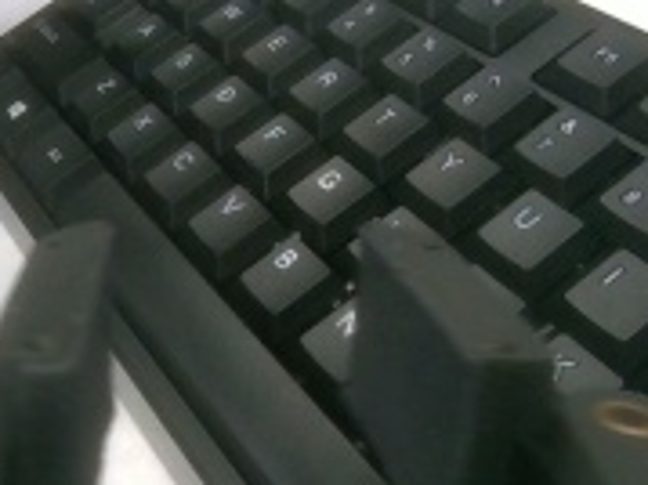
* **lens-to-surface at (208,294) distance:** 0.155 m
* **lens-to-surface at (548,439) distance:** 0.075 m
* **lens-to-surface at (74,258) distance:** 0.088 m
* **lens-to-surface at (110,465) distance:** 0.152 m
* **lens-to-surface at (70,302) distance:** 0.080 m
